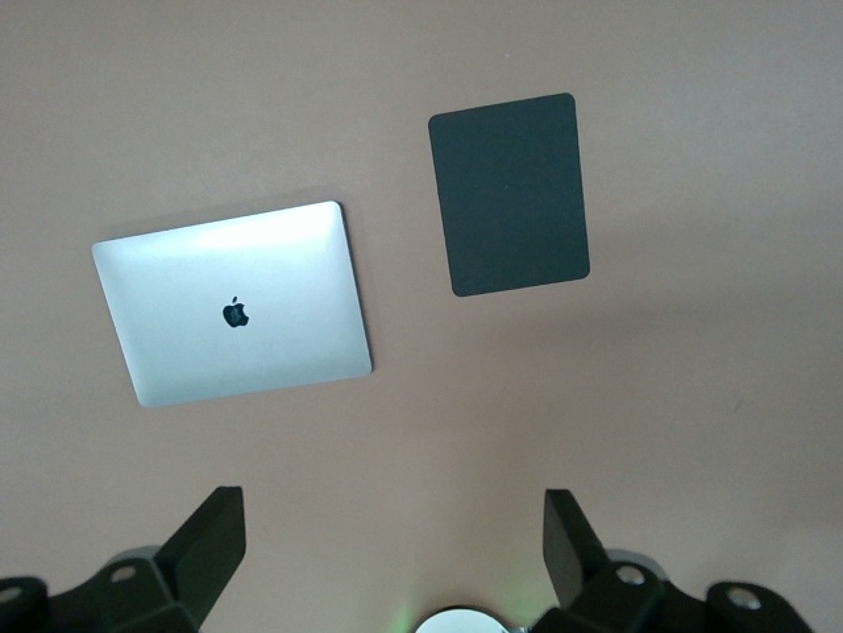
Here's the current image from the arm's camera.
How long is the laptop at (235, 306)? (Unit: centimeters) Around 30.7 centimeters
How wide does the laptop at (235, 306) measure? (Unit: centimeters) Around 21.2 centimeters
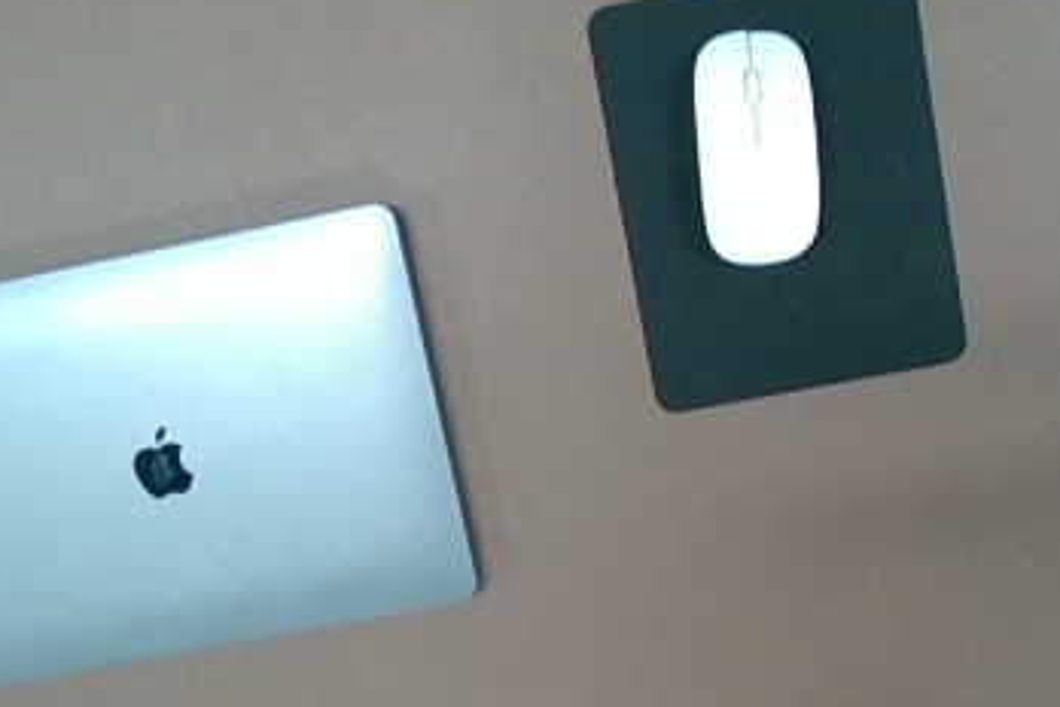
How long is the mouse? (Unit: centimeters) Around 11.2 centimeters
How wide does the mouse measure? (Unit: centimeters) Around 5.6 centimeters
